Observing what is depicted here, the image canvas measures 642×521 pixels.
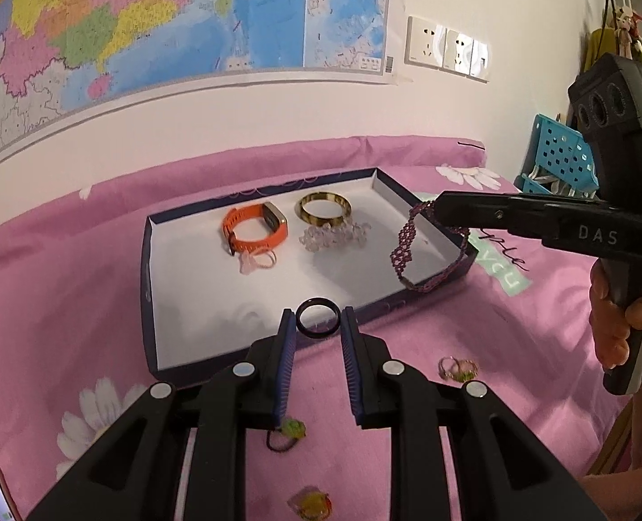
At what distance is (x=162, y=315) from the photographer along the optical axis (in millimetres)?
199

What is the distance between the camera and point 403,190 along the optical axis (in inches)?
12.68

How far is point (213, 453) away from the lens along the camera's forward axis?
0.155 ft

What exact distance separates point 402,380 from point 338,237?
0.721ft

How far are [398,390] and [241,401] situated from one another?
4.5 cm

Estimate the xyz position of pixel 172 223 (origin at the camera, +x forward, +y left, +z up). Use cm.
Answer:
(26.9, 16.3, 3.9)

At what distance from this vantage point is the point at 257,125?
343 millimetres

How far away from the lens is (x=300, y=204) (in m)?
0.312

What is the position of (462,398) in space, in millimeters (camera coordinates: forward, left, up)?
(66, -42, -41)

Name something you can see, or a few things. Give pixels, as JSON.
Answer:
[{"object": "small dark ring", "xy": [318, 324]}, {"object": "purple beaded bracelet", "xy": [421, 249]}]

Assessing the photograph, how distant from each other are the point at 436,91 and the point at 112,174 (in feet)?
1.827

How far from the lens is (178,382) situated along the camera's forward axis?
0.505 feet

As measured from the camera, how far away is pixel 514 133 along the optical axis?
57.7 centimetres

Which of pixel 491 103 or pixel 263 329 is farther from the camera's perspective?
pixel 491 103

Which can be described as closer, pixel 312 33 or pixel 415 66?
pixel 312 33

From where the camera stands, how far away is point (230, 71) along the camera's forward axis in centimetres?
27.5

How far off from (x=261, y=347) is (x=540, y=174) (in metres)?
0.971

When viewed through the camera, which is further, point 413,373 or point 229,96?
point 229,96
